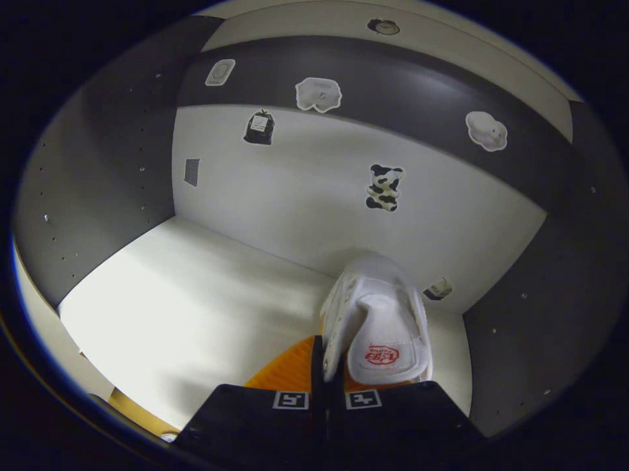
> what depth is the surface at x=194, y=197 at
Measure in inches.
10.1 inches
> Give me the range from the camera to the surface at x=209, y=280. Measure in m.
0.211 meters
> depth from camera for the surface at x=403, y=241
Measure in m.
0.201 meters
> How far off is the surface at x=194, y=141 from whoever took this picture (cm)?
20.8 centimeters
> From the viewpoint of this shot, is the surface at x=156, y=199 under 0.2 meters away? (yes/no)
no
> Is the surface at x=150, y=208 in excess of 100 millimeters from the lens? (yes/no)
yes
